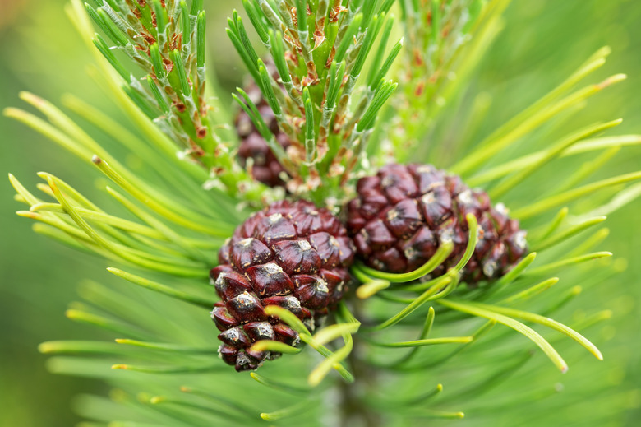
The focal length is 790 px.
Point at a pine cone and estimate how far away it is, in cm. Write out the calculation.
Pixel: (427, 222)
Endpoints: (348, 204), (524, 245)
Size in the image = √((524 − 348)² + (245 − 204)²) = 181 px
True size ≈ 3.7 cm
Depth = focal length × true size ÷ size in the image = 790 × 3.7 ÷ 181 = 16.1 cm
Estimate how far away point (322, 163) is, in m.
0.16
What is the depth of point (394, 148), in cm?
18.9
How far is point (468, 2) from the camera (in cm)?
17.4
